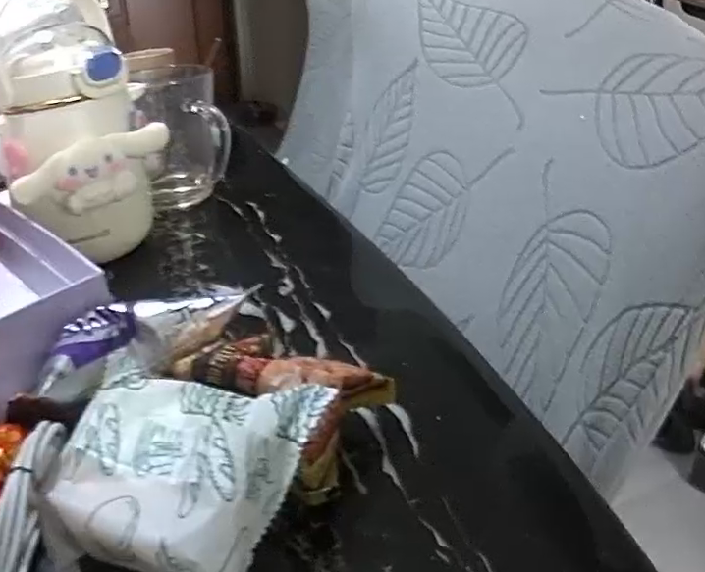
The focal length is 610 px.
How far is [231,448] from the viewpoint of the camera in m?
0.171

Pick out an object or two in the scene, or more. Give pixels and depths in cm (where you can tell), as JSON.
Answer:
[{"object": "brown wrapped bar", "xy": [302, 381], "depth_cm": 21.2}, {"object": "black marble-patterned table", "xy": [438, 546], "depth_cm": 20.5}, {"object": "glass mug", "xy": [185, 134]}, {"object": "grey leaf-patterned cover", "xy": [538, 173], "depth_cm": 40.6}, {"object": "cream cartoon-dog bottle", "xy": [75, 155], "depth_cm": 32.0}]

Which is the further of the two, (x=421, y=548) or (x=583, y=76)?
(x=583, y=76)

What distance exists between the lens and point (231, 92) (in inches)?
153.19

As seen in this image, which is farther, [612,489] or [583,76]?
[583,76]

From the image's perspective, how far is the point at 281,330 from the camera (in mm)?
321

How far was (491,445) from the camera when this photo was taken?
255 mm

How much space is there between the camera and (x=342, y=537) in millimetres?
206

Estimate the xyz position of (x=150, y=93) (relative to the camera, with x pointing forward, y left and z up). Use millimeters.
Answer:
(399, 134, 142)

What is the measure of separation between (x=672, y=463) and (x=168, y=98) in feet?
4.468

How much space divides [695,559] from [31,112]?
1339mm

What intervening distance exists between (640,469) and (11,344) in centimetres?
137.8

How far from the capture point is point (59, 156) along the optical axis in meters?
0.317

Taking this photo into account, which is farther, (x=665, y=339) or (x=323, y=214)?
(x=323, y=214)

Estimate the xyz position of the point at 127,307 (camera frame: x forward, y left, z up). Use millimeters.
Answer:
(249, 96, -7)

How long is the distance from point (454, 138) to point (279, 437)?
355 mm

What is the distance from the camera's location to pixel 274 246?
0.411m

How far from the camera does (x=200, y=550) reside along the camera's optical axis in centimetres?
15.1
